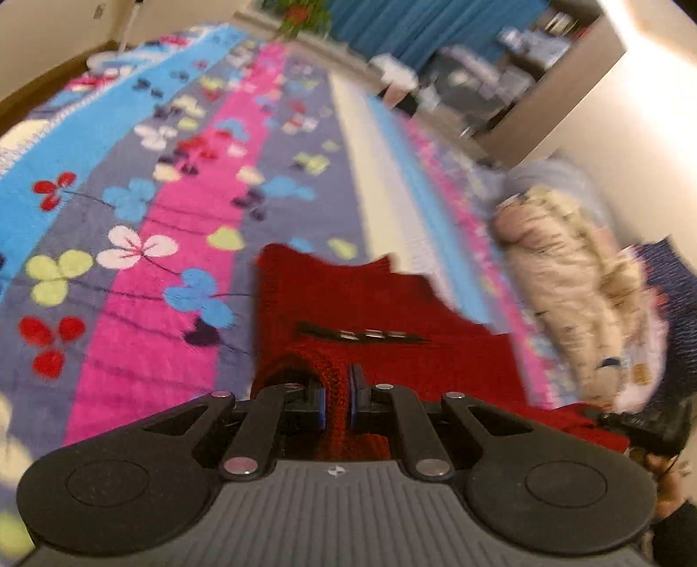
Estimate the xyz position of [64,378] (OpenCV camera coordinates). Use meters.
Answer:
(-0.211, 0.069, 0.166)

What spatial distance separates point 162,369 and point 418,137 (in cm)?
143.3

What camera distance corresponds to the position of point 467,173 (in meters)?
1.524

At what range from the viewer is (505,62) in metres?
2.104

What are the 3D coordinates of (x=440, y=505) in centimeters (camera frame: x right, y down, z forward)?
(1.7, 4.0, 4.8)

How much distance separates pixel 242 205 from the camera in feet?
1.340

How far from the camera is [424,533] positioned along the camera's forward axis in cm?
4.1

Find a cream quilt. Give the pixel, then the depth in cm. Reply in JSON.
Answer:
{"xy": [567, 279], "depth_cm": 82.6}

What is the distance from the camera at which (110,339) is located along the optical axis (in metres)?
0.211

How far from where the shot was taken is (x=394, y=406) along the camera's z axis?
8.9cm

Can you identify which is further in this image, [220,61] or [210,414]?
[220,61]

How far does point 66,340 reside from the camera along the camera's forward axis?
182 mm

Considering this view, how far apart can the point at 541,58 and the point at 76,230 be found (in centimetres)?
282.8

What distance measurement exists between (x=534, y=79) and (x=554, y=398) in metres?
2.420

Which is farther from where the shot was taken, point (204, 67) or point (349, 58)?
point (349, 58)

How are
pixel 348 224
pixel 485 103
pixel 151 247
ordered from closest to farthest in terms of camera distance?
pixel 151 247
pixel 348 224
pixel 485 103

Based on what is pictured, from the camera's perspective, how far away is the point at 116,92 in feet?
1.257

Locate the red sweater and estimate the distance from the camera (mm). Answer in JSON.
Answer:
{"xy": [348, 305], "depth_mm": 385}

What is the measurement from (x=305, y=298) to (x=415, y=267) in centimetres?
28.5
